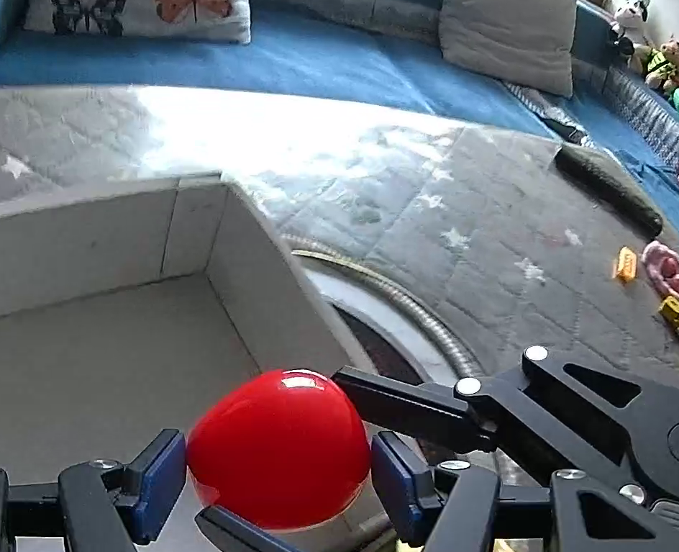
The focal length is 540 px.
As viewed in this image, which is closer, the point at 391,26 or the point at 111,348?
the point at 111,348

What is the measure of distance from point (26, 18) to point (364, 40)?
1010 millimetres

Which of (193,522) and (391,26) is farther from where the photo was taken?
(391,26)

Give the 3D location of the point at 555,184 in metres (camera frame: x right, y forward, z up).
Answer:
(0.241, 0.555, 0.103)

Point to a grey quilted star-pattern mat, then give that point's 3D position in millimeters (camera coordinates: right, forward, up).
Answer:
(421,209), at (67, 431, 55)

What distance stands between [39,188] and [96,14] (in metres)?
1.106

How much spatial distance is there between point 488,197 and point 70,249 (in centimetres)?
36.9

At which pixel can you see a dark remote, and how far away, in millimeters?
[611,183], 583 millimeters

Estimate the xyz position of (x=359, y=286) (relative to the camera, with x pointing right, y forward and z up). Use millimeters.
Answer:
(13, 349, -7)

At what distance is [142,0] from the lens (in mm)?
1184

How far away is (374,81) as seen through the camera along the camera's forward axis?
1.385m

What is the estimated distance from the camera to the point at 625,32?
2014 millimetres

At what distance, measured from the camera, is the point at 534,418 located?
142 millimetres

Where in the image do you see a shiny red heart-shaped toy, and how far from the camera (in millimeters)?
(278, 465), 134 millimeters

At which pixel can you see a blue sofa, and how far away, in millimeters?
[310,50], 1405 millimeters

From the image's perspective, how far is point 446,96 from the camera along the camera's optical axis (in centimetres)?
148.5

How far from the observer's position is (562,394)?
15.1 cm

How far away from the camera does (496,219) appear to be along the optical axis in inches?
18.15

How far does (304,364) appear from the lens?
0.244 meters

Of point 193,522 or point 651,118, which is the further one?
point 651,118

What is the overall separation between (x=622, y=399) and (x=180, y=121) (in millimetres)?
383
